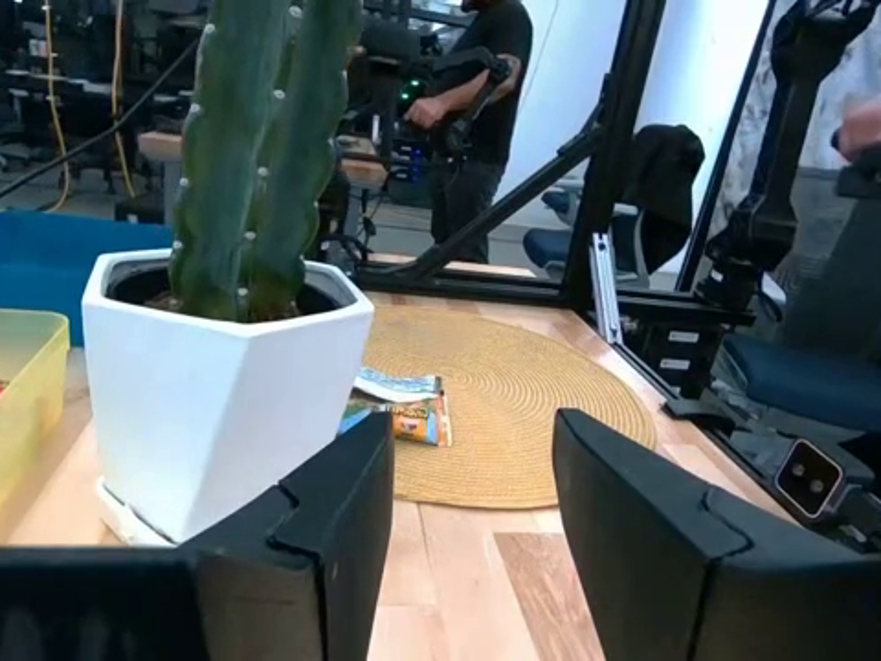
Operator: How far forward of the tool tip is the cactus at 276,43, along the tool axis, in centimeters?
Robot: 17.3
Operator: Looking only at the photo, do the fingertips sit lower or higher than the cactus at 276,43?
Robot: lower
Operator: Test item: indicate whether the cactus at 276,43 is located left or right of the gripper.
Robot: left
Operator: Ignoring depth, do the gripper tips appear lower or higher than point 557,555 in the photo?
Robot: higher
